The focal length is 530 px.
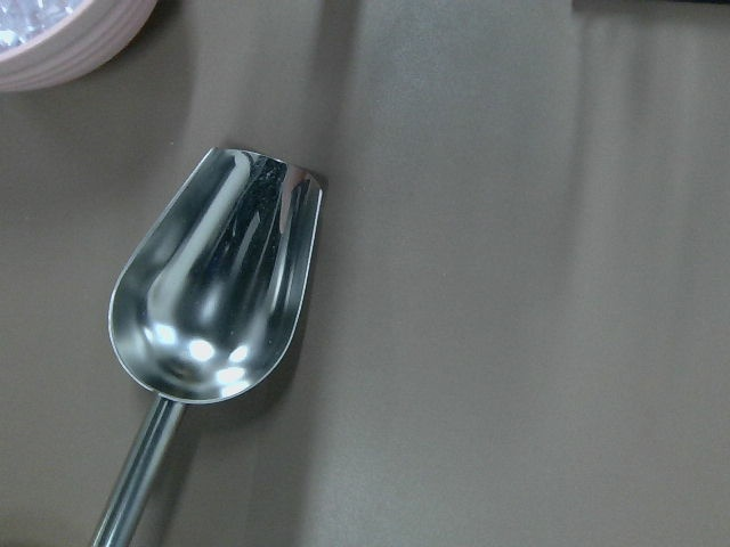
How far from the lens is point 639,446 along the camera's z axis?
1.020ft

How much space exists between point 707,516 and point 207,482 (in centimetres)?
29.6

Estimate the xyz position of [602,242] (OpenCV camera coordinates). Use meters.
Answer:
(0.142, -0.018, 0.316)

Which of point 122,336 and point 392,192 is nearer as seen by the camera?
point 122,336

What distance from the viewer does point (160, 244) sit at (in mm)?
290

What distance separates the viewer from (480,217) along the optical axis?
1.042ft

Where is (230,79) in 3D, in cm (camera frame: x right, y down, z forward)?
(-8.3, -11.8, 32.2)

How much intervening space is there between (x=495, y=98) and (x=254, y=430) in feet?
0.808

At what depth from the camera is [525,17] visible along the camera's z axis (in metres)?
0.323

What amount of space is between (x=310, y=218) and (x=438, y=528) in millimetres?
197

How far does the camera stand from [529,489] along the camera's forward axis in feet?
1.018

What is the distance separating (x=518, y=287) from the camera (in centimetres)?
31.5

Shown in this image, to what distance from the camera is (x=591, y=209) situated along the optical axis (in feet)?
1.040

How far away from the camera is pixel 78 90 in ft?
1.058

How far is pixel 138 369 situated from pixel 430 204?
18.6 cm

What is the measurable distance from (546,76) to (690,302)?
6.33 inches

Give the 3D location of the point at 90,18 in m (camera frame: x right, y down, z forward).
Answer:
(-0.125, -0.115, 0.238)

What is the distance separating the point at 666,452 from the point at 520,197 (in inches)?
6.84

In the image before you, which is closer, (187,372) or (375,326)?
(187,372)

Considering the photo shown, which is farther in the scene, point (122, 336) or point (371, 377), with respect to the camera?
point (371, 377)

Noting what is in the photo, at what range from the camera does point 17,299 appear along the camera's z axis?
0.317 metres
